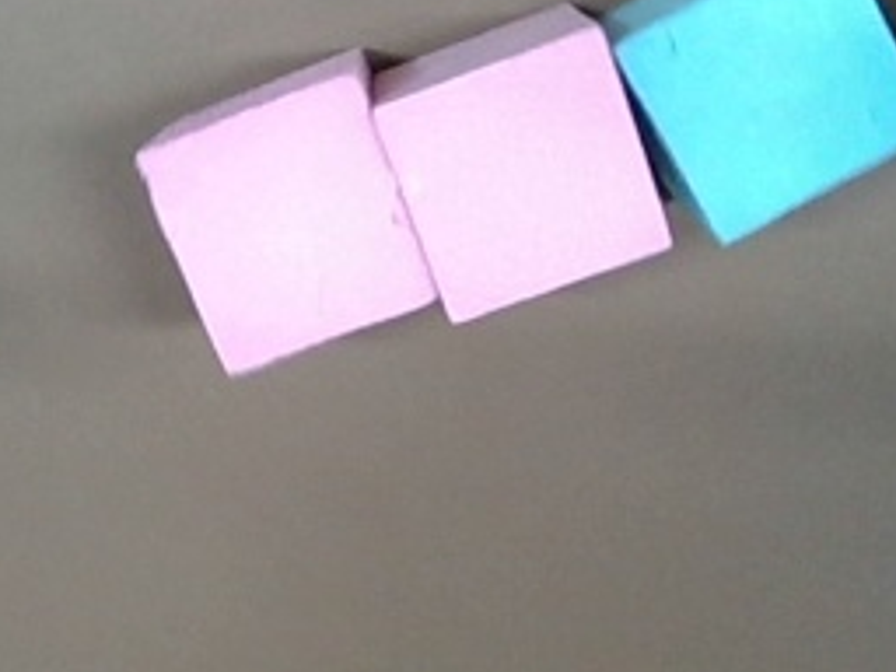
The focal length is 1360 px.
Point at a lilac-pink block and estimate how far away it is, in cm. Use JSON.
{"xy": [526, 180], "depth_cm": 33.9}
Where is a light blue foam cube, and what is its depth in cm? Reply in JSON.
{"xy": [768, 75], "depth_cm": 33.7}
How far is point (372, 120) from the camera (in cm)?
33.9
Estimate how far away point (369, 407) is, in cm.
42.1
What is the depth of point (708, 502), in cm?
42.7
